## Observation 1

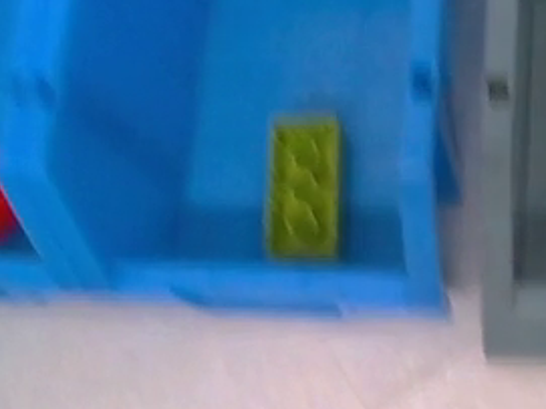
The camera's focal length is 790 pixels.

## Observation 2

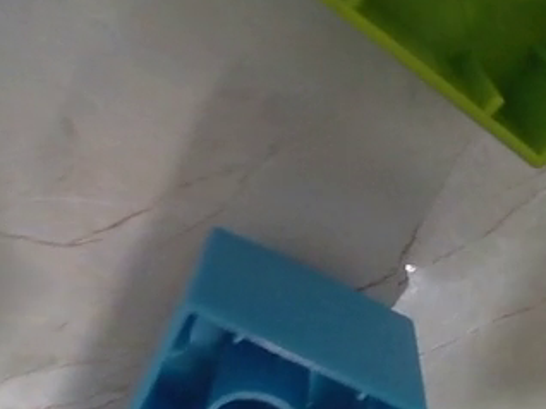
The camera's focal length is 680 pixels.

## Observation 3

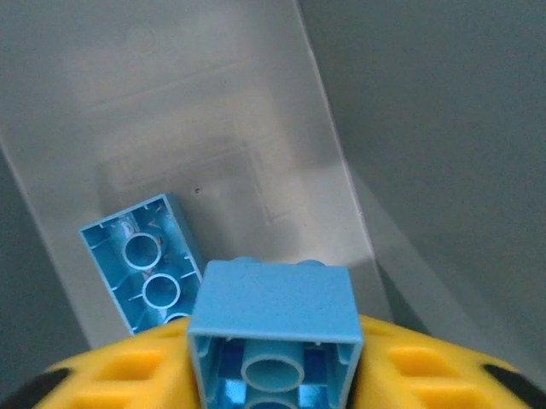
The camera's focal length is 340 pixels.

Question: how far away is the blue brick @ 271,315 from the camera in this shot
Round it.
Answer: About 7cm

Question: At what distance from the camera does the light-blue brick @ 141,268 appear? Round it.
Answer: About 12cm

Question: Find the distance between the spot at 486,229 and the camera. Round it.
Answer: About 8cm

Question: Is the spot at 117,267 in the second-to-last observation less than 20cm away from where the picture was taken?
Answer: Yes

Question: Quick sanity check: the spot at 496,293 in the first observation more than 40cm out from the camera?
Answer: No

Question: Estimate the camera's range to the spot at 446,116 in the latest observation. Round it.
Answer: About 8cm

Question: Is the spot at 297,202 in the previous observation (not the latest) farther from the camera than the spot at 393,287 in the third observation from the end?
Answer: No

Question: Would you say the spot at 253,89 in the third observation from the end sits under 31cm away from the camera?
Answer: No

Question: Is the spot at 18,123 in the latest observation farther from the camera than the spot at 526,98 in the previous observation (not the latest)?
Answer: Yes

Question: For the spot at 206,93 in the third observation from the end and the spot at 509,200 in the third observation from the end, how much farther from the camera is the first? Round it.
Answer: About 16cm

